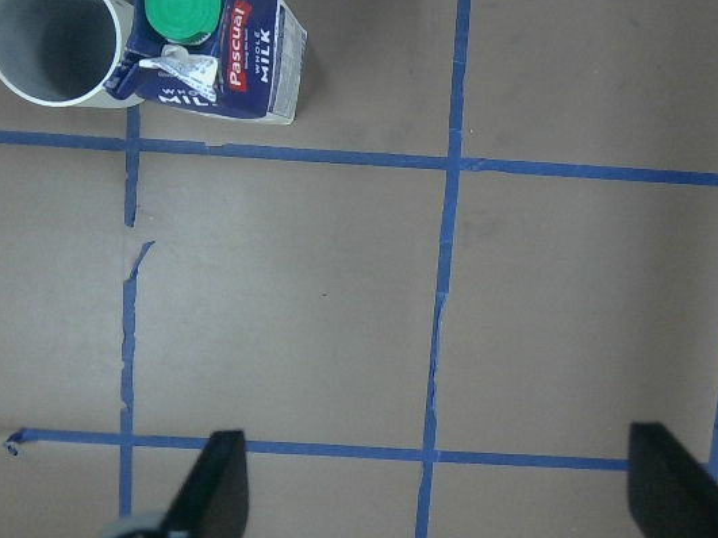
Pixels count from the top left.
Can you tell me how I should move the hand, sideways, vertically and forward or back, to get to the cup?
24.5 cm to the left / 15.4 cm up / 29.7 cm forward
